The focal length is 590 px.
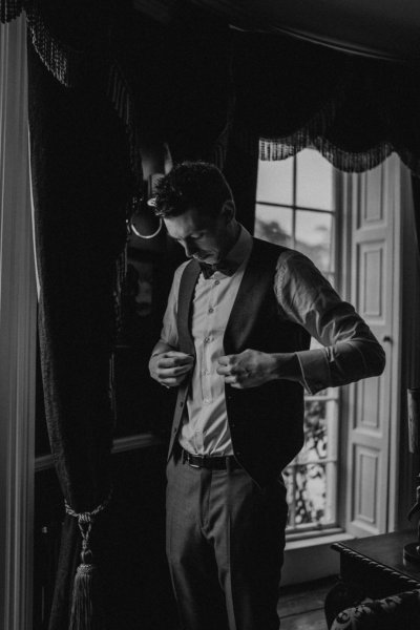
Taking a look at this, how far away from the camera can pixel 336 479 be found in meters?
3.33

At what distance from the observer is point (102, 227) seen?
1.92m

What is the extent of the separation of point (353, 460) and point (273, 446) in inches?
68.9

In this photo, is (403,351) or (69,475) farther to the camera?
(403,351)

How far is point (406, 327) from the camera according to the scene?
3.20 meters

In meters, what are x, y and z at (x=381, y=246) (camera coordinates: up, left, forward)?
(0.38, -0.96, 3.26)

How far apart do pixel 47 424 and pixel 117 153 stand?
3.01 feet

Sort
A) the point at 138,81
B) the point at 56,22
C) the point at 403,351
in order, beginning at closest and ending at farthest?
1. the point at 56,22
2. the point at 138,81
3. the point at 403,351

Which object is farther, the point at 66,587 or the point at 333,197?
the point at 333,197

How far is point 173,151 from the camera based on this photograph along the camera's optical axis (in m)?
2.35

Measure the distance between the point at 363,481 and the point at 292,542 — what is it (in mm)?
533

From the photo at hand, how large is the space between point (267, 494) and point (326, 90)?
1924 mm

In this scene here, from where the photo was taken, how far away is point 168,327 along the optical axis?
207 cm

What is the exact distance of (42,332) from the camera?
5.83 ft

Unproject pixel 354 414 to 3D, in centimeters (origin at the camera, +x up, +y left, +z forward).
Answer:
(-56, -82, 333)

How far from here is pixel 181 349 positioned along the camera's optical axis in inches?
77.0

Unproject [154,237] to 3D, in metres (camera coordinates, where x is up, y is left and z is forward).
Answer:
(0.32, 0.23, 2.45)

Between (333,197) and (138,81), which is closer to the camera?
(138,81)

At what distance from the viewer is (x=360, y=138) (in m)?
2.92

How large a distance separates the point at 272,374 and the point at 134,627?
1.30 meters

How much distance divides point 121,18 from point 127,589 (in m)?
2.05

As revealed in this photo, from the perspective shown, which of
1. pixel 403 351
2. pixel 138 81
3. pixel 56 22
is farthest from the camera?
pixel 403 351

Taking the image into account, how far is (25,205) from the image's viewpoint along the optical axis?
6.09 ft
